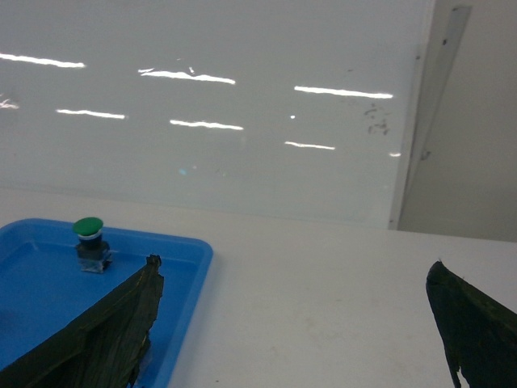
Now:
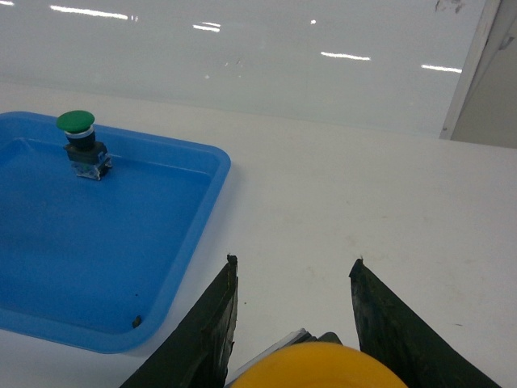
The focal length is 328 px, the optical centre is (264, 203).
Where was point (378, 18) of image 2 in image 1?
[327, 138]
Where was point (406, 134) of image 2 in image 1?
[360, 225]
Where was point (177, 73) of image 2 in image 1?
[169, 180]
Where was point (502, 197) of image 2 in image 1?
hidden
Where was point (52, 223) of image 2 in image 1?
[59, 312]
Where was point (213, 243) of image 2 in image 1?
[196, 326]
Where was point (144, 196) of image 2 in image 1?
hidden
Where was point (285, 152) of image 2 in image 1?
[258, 244]
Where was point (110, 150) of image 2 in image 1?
[111, 247]
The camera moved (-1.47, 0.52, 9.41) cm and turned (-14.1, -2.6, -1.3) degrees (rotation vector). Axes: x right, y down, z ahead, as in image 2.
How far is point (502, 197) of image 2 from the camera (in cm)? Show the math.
Match in image 1: hidden, so can't triangulate
Estimated depth ≈ 43.8 cm
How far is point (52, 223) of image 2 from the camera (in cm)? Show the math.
Match in image 1: (59, 312)
Lens distortion: small
Without the rotation = (59, 312) rotated by (14.1, 2.6, 1.3) degrees = (87, 222)
Parallax in x = 87 - 52 = 35 px
Pixels from centre = 87 - 264 = -177 px
Depth = (focal length * move right - pixels from centre * move ahead) / parallax = (328 * (-1.47) - (-177) * 9.41) / 35 = (-482.16 - (-1665.57)) / 35 = 1183.41 / 35 = 33.8 cm
